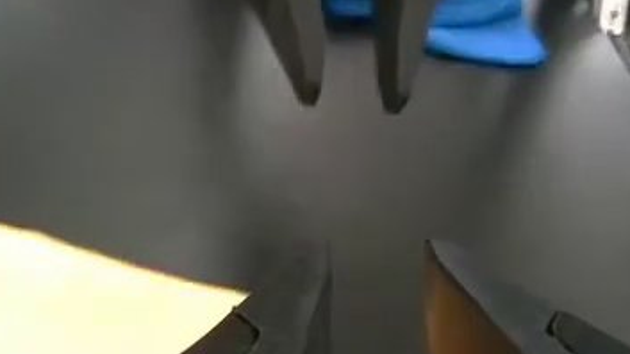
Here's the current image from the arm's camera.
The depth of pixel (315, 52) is 15.1 cm.
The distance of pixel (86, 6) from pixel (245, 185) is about 18.5 cm.
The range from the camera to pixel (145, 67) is 33.9 cm.
